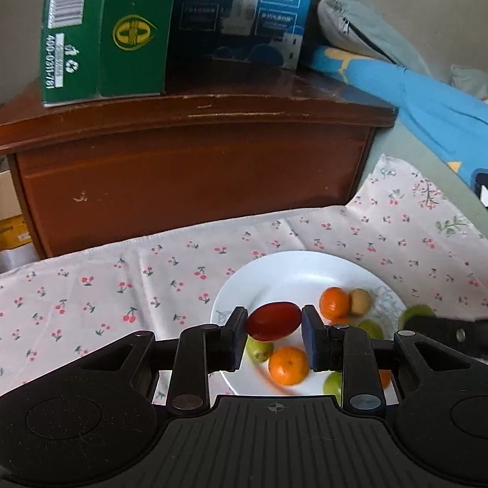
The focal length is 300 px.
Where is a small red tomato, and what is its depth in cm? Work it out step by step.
Pixel: (273, 322)
Endpoints: (269, 303), (278, 339)
Span in the image = √((278 - 269)² + (339 - 303)²) = 37 px
Real span ≈ 1.8 cm
Depth = focal length × real span / span in the image = 300 × 1.8 / 37 = 14.6 cm
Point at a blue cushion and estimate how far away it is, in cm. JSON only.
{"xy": [480, 150], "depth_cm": 28.1}
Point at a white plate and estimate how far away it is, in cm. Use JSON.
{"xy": [297, 271], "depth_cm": 32.5}
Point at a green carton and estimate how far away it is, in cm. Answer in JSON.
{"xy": [105, 27], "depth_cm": 16.6}
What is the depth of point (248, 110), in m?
0.27
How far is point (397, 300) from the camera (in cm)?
31.0
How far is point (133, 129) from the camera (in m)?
0.23
